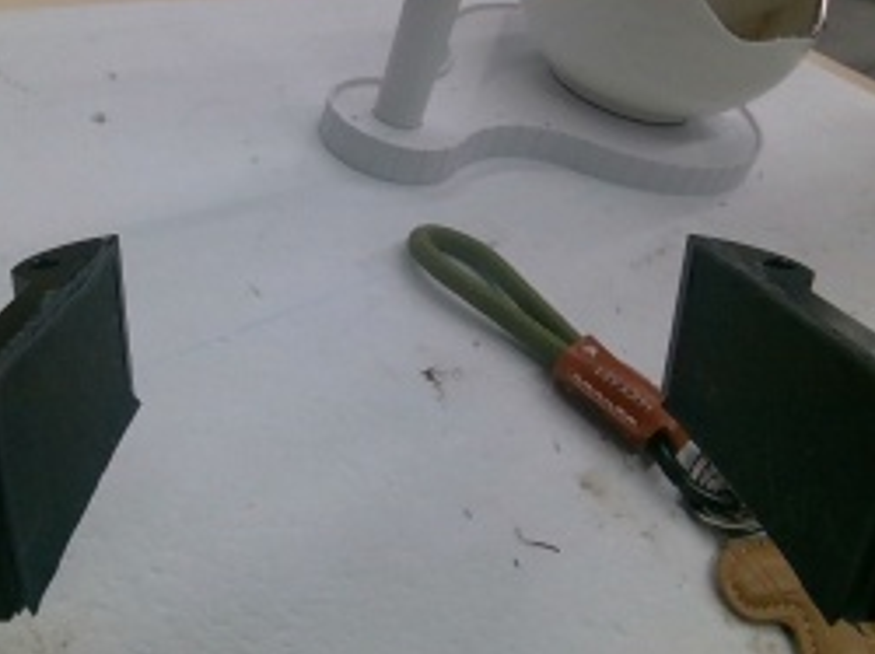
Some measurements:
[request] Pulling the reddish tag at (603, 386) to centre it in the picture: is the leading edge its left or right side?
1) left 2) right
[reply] 1
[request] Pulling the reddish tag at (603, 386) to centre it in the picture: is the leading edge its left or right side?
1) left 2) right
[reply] 1
